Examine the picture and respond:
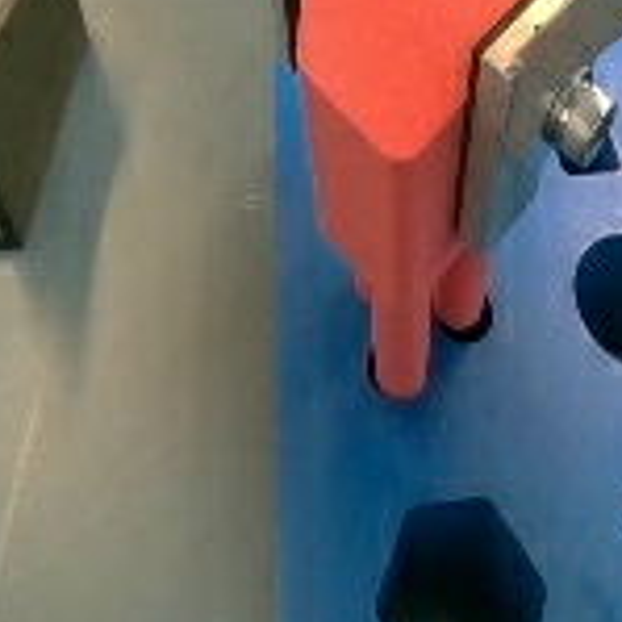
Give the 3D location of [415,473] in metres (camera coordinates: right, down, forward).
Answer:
(0.029, 0.034, 0.182)

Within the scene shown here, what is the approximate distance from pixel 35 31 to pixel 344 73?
22.9 cm

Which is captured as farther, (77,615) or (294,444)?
(77,615)

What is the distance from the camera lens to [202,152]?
0.315 meters

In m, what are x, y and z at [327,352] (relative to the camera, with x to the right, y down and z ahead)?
(0.005, 0.009, 0.201)

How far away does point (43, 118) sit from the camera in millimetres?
309

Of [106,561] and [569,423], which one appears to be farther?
[106,561]

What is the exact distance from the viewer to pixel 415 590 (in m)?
0.213

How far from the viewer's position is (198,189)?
0.994 ft

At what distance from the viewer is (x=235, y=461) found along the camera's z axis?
0.791ft

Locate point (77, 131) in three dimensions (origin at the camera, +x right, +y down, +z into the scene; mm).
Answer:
(-114, -66, 325)

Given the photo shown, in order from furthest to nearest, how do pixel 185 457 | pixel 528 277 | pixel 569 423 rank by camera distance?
1. pixel 185 457
2. pixel 528 277
3. pixel 569 423

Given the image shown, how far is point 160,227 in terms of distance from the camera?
0.963 ft

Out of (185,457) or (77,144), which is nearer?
(185,457)

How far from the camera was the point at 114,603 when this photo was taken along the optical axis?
221mm

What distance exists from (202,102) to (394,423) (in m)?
0.193

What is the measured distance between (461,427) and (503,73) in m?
0.097

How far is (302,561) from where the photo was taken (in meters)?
0.172

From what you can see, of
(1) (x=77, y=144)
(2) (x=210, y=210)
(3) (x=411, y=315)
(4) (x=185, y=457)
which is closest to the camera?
(3) (x=411, y=315)

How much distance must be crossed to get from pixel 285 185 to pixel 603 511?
13.0cm

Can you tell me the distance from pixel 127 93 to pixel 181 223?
7.7 cm

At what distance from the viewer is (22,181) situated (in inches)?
11.43

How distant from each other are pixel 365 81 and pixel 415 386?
86 millimetres
